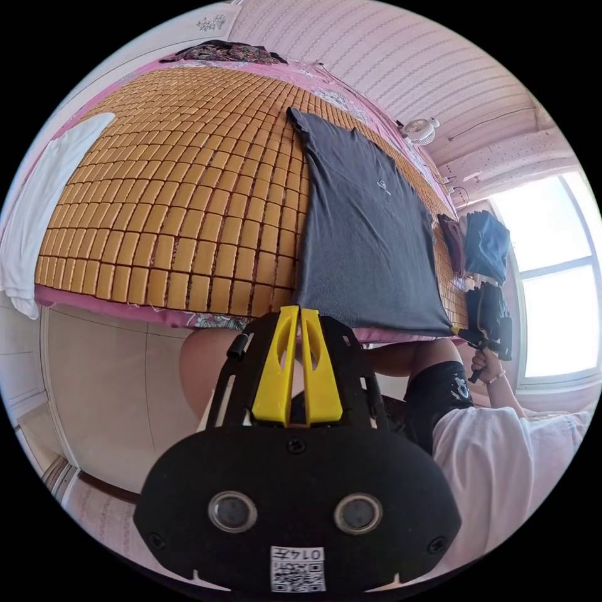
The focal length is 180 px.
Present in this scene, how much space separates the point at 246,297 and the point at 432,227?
822 millimetres

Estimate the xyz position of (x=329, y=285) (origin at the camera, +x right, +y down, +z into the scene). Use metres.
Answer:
(0.039, -0.032, 0.274)

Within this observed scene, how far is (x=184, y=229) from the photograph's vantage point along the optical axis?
0.181m

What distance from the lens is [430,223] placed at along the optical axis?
57.0 centimetres

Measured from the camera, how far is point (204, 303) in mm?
191

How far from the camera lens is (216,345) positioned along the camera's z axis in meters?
0.207

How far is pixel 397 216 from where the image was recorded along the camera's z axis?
0.431 metres

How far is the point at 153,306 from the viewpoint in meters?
0.163

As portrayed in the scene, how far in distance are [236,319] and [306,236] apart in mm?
159

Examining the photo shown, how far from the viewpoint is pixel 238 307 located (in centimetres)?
21.3

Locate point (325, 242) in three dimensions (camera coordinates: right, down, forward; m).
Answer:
(0.034, -0.104, 0.279)

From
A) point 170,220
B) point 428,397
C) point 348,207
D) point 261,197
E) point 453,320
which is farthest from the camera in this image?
point 453,320

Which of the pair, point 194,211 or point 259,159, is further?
point 259,159

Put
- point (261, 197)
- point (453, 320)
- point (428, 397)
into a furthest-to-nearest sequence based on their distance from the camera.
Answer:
point (453, 320) → point (428, 397) → point (261, 197)

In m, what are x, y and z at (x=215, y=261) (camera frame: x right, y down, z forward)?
(-0.111, -0.055, 0.199)

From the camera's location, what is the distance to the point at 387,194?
1.419 feet

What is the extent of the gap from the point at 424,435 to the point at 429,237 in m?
0.633

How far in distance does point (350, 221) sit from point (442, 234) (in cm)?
71.8

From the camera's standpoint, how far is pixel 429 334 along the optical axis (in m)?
0.461

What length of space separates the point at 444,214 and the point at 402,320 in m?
0.818

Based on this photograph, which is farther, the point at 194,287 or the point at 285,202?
the point at 285,202

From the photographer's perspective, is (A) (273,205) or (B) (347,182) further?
(B) (347,182)

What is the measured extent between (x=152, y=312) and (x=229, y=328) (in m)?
0.105
